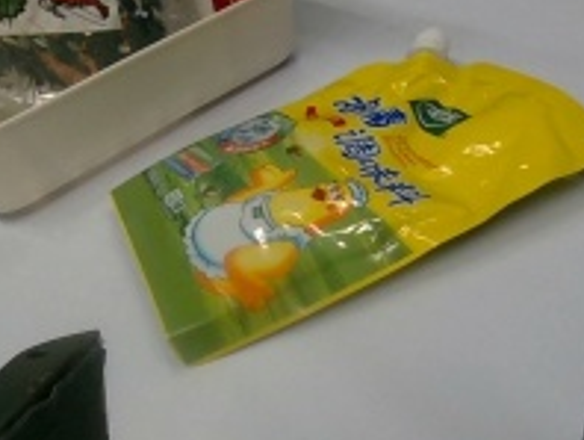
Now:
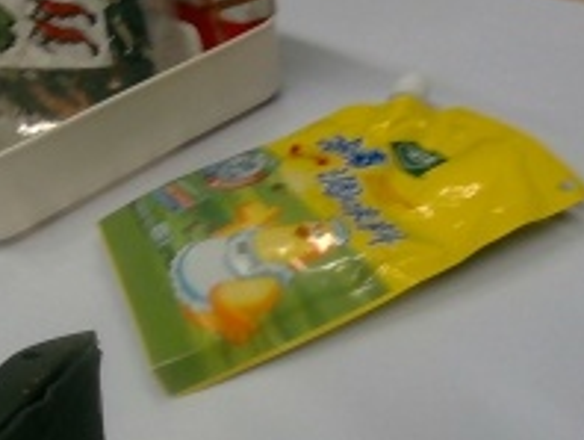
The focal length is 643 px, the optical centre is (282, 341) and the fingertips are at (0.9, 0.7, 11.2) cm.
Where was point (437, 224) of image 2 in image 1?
[461, 183]
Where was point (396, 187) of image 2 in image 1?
[416, 146]
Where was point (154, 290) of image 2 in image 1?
[168, 258]
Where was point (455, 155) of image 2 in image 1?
[478, 111]
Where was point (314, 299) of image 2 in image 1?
[332, 263]
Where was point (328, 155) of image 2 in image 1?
[345, 116]
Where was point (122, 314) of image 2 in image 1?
[136, 284]
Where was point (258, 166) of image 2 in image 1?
[272, 130]
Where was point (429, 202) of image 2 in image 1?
[451, 161]
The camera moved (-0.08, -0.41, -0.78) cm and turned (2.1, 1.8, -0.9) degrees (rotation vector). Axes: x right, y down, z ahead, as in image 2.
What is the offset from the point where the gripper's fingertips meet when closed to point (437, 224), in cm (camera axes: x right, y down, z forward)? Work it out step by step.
Match in image 1: (461, 183)
Lens distortion: small, but the point shifts too little to triangulate reliably
Estimated depth ≈ 27.6 cm
Right of the camera = (x − centre x) × depth ÷ focal length = (437 − 282) × 27.6 ÷ 643 = 6.7 cm
Down from the camera = (y − centre y) × depth ÷ focal length = (224 − 341) × 27.6 ÷ 643 = -5.0 cm
Offset = (right, down, depth) − fingertips = (6.7, -5.0, 27.6) − (0.9, 0.7, 11.2) = (5.8, -5.7, 16.4) cm
Would the fingertips close on that exact spot? no
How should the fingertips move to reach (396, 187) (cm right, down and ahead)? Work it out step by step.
Match in image 1: (416, 146)
Lens distortion: small, but the point shifts too little to triangulate reliably
Estimated depth ≈ 30.0 cm
Right of the camera = (x − centre x) × depth ÷ focal length = (396 − 282) × 30.0 ÷ 643 = 5.3 cm
Down from the camera = (y − centre y) × depth ÷ focal length = (187 − 341) × 30.0 ÷ 643 = -7.2 cm
Offset = (right, down, depth) − fingertips = (5.3, -7.2, 30.0) − (0.9, 0.7, 11.2) = (4.4, -7.9, 18.8) cm
Would the fingertips close on that exact spot? no
